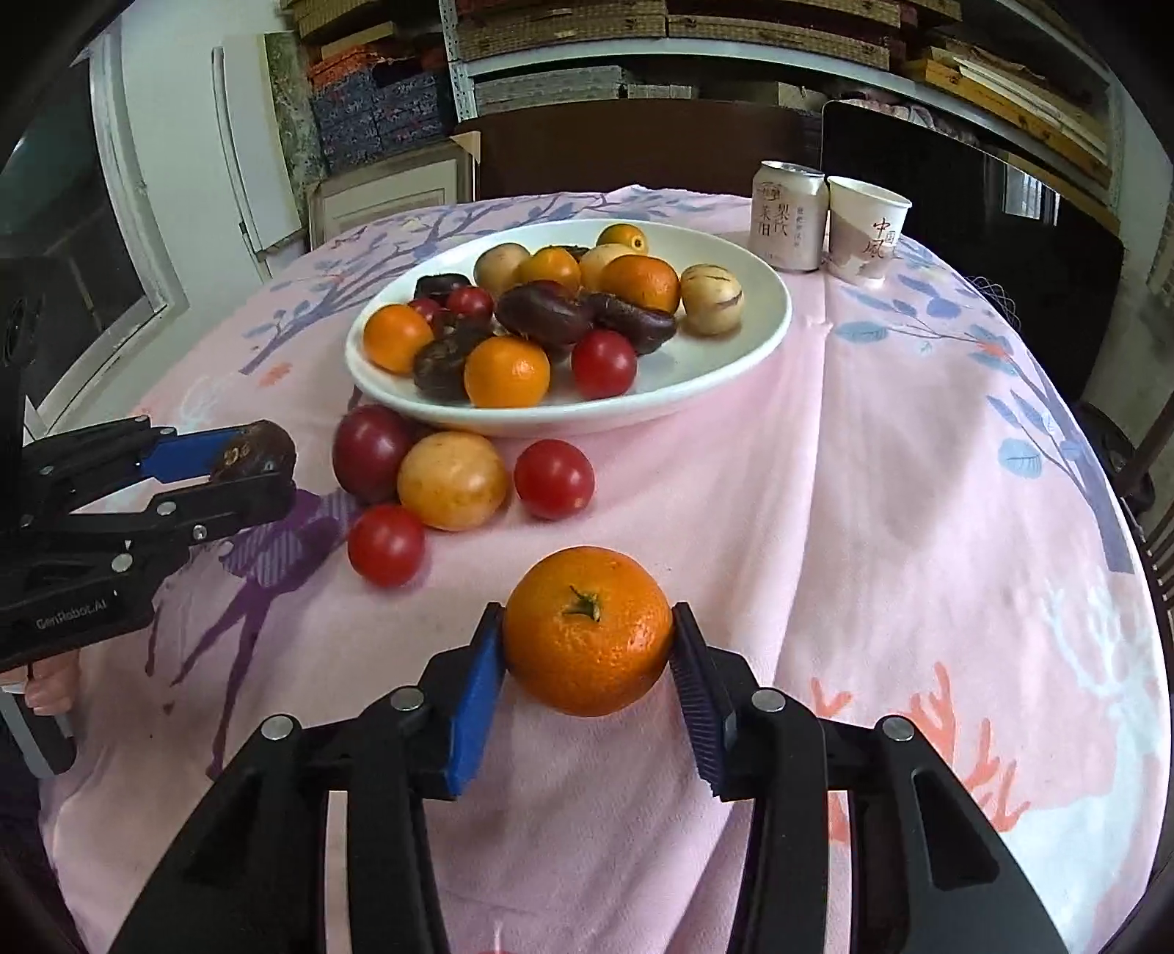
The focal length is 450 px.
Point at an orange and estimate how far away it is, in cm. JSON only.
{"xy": [588, 621], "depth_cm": 10.0}
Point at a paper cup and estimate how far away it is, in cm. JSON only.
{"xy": [866, 216], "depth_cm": 24.4}
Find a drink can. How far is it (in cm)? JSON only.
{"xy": [789, 200], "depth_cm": 26.6}
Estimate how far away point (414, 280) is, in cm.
28.1
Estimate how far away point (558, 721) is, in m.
0.124
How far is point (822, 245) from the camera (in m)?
0.297
